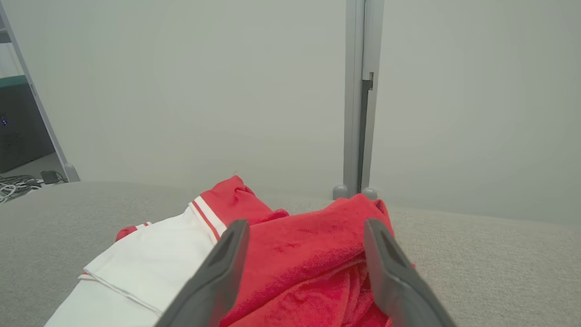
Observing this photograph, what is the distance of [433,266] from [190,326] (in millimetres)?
249

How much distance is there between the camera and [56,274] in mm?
267

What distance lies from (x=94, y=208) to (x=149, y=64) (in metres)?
0.478

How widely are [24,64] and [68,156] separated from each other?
292mm

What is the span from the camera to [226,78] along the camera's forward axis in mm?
711

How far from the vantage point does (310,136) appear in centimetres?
69.4

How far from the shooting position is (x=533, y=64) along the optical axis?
50.8cm

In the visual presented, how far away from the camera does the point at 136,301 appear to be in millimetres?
214

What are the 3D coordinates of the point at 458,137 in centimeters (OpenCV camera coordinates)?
(34.9, -5.4, 58.8)

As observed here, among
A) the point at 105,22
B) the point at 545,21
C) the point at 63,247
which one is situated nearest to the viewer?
the point at 63,247

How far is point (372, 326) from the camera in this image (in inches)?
6.66

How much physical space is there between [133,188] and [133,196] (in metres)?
0.045

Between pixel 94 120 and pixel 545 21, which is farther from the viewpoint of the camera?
pixel 94 120

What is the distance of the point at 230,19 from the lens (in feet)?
2.176

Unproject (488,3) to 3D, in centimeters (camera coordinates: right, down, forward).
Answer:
(34.5, -27.9, 50.8)

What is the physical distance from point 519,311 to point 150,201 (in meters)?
0.452

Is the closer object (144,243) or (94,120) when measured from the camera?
(144,243)

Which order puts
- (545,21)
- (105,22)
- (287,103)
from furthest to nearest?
(105,22), (287,103), (545,21)

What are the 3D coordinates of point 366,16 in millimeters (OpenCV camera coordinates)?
(148, -285, 584)

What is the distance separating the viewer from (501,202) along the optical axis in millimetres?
594

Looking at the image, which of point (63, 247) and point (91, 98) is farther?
point (91, 98)

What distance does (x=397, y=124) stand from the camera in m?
0.621

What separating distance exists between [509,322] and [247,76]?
65.3cm
